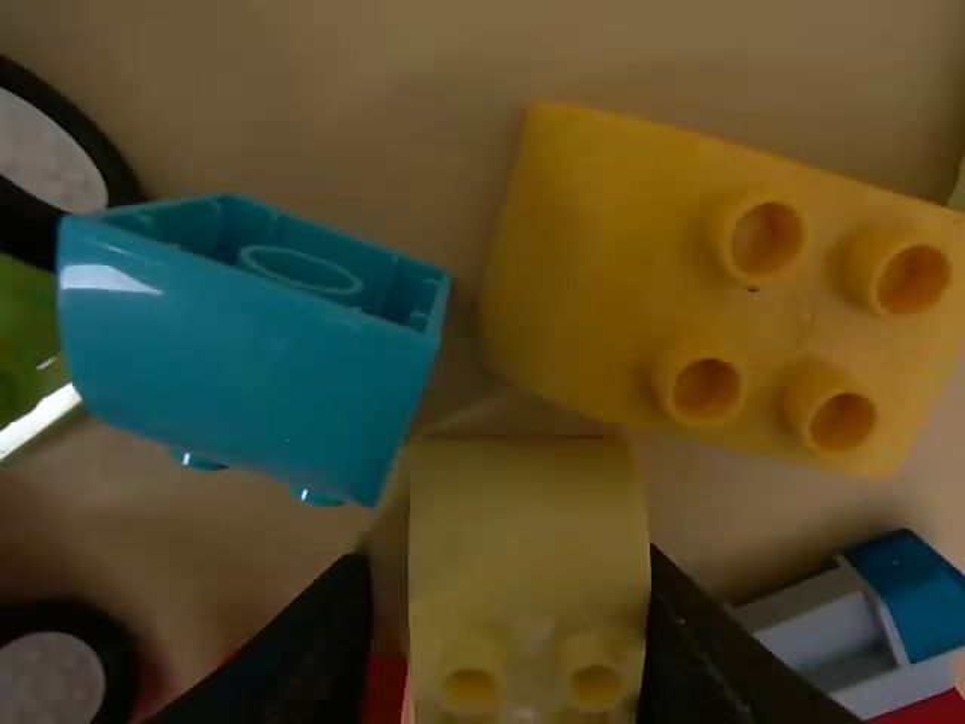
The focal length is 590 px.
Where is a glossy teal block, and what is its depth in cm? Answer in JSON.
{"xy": [235, 332], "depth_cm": 4.7}
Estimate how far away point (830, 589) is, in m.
0.09
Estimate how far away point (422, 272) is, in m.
0.07
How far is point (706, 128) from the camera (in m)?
0.08
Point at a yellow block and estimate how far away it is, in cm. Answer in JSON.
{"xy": [704, 287], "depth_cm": 6.3}
